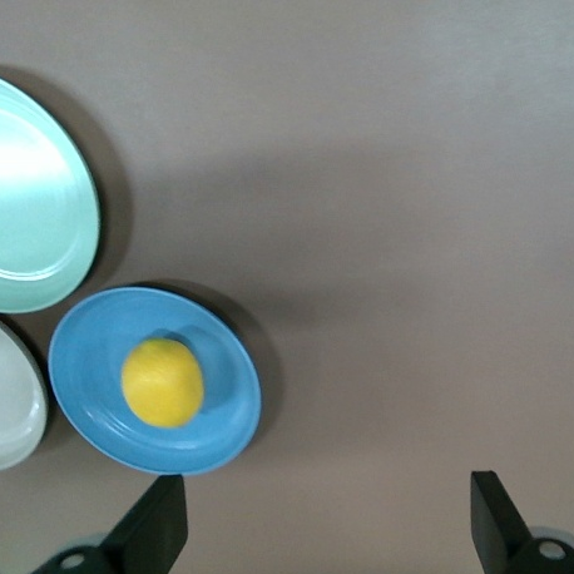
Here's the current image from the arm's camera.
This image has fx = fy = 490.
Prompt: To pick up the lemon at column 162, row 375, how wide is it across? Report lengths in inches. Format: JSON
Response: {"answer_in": 2.5}

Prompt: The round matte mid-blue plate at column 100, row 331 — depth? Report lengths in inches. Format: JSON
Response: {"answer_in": 17.2}

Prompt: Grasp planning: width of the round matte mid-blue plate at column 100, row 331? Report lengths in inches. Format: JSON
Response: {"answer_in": 7.7}

